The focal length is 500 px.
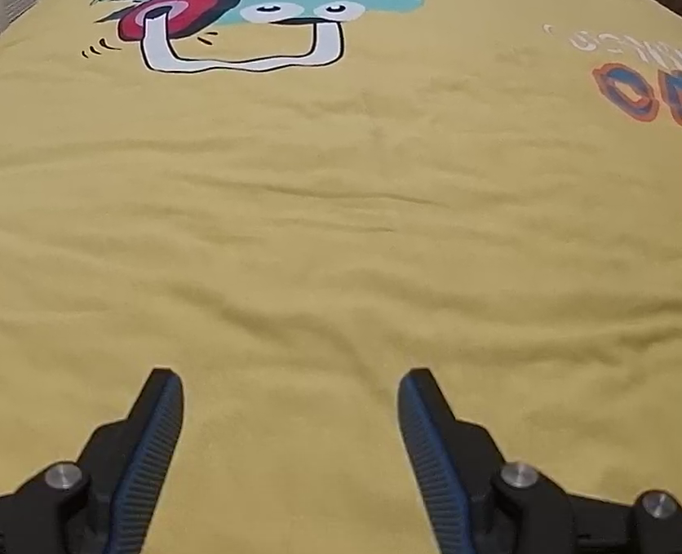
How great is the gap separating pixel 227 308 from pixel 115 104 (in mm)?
306

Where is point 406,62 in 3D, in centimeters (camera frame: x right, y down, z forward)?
(7.3, -22.4, 49.1)

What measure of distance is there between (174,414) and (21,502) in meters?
0.046

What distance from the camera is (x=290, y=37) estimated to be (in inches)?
21.15

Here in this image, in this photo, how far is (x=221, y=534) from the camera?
0.213m

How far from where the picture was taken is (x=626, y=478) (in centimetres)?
21.6

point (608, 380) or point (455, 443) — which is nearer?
point (455, 443)

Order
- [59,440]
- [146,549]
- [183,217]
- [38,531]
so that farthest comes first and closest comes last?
[183,217] > [59,440] > [146,549] > [38,531]

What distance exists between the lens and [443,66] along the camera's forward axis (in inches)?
19.09

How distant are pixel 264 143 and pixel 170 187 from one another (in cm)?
8.6

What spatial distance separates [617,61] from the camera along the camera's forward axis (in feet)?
1.696

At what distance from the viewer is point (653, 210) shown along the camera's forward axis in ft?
1.130

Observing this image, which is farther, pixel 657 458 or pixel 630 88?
pixel 630 88

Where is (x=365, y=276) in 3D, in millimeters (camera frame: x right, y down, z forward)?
(15, 0, 312)

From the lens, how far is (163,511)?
0.219 metres

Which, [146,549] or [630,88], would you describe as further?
[630,88]

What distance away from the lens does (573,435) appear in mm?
238

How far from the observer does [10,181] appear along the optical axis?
15.39 inches

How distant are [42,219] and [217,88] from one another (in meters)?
0.219

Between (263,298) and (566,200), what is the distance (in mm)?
236

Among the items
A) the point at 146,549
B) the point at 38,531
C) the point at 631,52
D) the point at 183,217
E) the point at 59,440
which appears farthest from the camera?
the point at 631,52

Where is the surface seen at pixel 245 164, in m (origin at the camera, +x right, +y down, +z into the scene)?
(-0.074, -0.088, 0.382)

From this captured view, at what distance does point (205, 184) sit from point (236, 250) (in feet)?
0.251
